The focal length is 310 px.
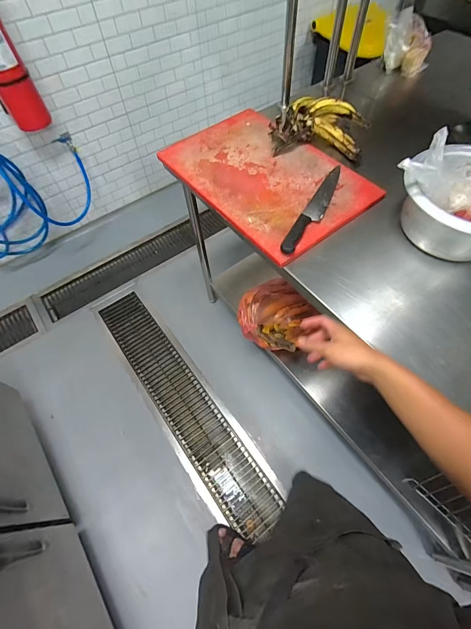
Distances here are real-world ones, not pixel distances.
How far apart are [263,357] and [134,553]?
35.98 inches

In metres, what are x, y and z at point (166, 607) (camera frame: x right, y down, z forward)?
(-0.242, 1.034, 1.094)

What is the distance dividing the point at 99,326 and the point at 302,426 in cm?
117.2

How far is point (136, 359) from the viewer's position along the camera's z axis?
1591 millimetres

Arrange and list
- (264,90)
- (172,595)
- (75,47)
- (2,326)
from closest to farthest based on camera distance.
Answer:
(172,595), (75,47), (2,326), (264,90)

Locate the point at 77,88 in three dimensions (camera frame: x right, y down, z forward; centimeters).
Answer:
(-76.4, -108.8, 149.7)

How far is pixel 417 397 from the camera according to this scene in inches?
15.84

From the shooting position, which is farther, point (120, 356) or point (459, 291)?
point (120, 356)

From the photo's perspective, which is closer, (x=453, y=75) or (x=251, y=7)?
(x=453, y=75)

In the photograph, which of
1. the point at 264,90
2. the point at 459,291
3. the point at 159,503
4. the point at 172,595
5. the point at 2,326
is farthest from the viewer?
the point at 264,90

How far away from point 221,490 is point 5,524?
0.76m

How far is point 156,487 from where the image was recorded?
4.274 feet

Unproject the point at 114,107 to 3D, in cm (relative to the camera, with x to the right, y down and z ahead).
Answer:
(-64.5, -110.7, 165.6)

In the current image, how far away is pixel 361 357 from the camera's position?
0.45 m

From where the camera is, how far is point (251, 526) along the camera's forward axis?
4.099 feet

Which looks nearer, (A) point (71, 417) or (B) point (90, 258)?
(A) point (71, 417)

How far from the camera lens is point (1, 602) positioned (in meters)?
0.68

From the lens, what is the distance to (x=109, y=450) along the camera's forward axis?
1.38m

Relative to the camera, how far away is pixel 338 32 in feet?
3.50

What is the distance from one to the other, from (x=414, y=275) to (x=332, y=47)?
94.5 cm

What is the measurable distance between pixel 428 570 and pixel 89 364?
1624mm

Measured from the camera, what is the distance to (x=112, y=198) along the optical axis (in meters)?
1.98

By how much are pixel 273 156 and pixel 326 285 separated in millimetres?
472
